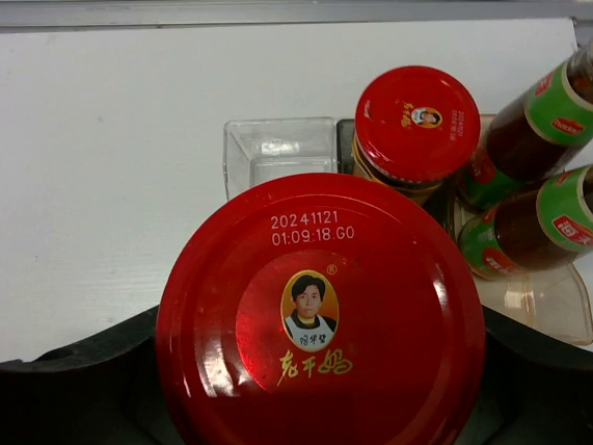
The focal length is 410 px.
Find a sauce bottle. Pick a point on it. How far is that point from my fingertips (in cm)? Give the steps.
Where the fingertips would meet: pixel (321, 279), depth: about 14.9 cm
Sauce bottle: pixel (547, 125), depth: about 20.9 cm
Forward = object depth - fingertip depth = 20.9 - 14.9 = 6.0 cm
Right of the fingertips: about 11.7 cm
Down from the fingertips: about -7.1 cm
Straight-line distance = sqrt(forward^2 + right^2 + down^2) = sqrt(6.0^2 + 11.7^2 + (-7.1)^2) = 14.9 cm
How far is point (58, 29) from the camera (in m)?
0.393
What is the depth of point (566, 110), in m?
0.196
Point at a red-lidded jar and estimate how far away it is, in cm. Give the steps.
Location: (321, 326)
Edge pixels: (157, 324), (482, 321)
Apparent size = sqrt((482 - 157)^2 + (324 - 321)^2) = 325 px
True size: about 6.4 cm
Distance from the camera = focal length * true size / apparent size = 410 * 6.4 / 325 = 8.1 cm
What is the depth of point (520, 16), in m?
0.398
